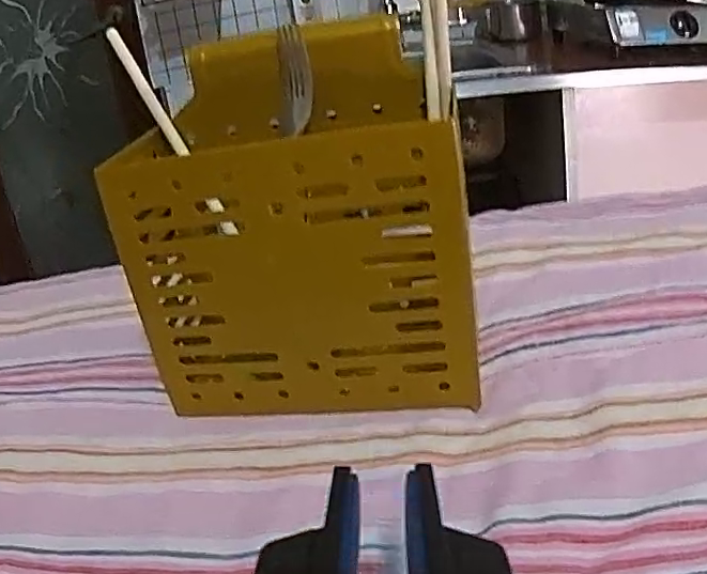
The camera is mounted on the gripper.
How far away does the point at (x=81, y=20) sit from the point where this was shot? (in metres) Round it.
1.43 m

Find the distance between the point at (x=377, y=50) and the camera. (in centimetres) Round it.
29 cm

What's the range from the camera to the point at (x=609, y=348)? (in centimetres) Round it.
30 cm

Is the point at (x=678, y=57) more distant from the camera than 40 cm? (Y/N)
Y

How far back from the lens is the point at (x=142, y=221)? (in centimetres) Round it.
27 cm

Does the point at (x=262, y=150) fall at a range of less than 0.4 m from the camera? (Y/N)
Y

